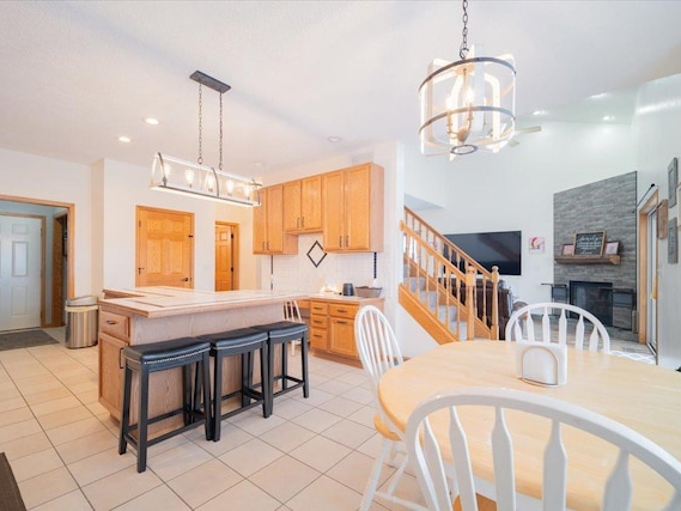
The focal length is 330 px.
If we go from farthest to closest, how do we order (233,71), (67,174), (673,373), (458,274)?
(67,174) > (458,274) > (233,71) > (673,373)

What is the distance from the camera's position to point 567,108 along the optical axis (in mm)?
6737

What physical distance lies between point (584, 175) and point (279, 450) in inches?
322

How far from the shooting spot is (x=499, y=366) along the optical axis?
1562 mm

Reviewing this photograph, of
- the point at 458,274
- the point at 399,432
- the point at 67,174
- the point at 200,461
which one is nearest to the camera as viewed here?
the point at 399,432

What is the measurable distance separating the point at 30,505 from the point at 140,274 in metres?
4.10

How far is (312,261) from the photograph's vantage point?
207 inches

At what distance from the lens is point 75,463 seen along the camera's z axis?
1993 mm

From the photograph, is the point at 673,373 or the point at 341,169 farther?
the point at 341,169

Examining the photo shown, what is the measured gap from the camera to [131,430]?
2185 millimetres

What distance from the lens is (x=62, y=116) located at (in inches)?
135

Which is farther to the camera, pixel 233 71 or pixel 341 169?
pixel 341 169

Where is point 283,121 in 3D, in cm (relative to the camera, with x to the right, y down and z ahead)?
(-65, -150, 367)

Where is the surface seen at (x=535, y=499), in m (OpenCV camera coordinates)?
(0.44, 0.55, 0.76)

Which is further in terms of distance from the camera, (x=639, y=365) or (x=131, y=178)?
(x=131, y=178)

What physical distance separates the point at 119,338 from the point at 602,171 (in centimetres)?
889

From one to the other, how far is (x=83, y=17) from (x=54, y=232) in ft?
18.8

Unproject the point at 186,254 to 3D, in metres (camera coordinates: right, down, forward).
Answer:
(-2.79, -0.02, 5.84)

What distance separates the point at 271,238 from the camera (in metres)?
5.43

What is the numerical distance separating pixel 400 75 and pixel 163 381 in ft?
10.0

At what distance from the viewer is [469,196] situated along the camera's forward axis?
842 cm

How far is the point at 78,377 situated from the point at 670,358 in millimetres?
6024

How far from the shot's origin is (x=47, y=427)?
2395 mm
